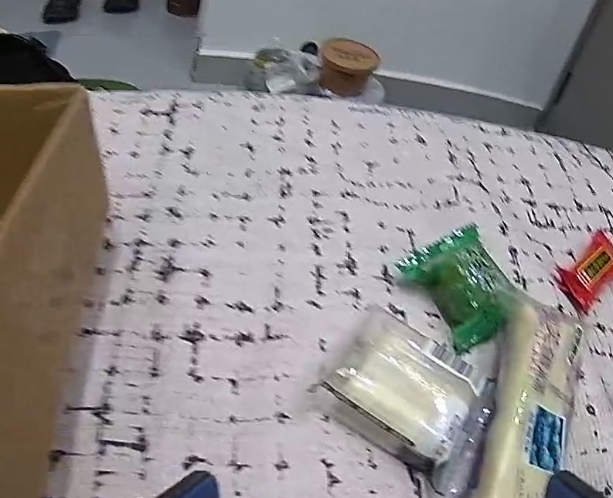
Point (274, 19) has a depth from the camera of 51.3 in.
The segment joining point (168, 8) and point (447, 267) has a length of 64.3 in.
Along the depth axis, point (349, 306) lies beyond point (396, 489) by 2.5 in.
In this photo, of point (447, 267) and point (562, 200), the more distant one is point (562, 200).
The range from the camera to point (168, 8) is 64.9 in.
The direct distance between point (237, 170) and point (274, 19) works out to 41.7 in.
